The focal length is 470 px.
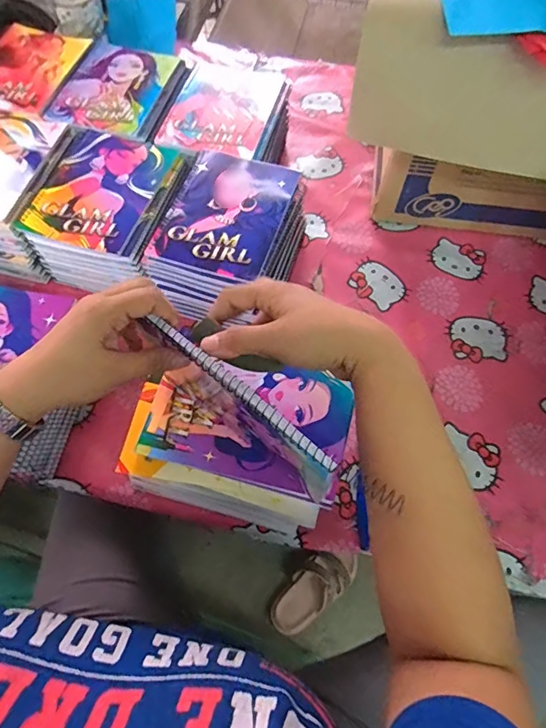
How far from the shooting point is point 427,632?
0.957ft

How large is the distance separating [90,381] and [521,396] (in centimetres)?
54.0

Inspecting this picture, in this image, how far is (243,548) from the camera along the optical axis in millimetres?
1169

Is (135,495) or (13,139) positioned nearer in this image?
(135,495)

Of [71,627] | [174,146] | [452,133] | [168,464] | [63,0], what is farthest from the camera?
[63,0]

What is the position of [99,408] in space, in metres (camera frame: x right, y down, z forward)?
(-0.225, 0.058, 0.612)

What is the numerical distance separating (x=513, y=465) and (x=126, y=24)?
1.067m

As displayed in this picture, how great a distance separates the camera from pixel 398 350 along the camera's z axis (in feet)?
1.046

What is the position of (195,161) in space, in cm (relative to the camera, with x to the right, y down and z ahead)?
(-11.0, -28.6, 66.7)

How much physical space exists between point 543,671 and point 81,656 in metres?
0.473

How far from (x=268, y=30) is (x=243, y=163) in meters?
1.114

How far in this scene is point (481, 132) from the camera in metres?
0.549

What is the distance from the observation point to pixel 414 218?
75.6cm

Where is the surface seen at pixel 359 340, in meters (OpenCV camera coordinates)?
(0.060, -0.016, 0.325)

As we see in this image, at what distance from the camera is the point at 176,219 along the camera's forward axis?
0.612 meters

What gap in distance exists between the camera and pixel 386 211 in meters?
0.736

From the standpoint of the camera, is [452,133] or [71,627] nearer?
[71,627]

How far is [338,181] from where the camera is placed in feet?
2.639

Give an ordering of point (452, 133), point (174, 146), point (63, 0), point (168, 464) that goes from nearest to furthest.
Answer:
point (168, 464), point (452, 133), point (174, 146), point (63, 0)

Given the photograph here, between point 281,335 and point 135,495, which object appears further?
point 135,495

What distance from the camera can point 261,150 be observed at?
678mm

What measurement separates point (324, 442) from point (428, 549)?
6.70 inches

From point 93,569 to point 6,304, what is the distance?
0.331 meters
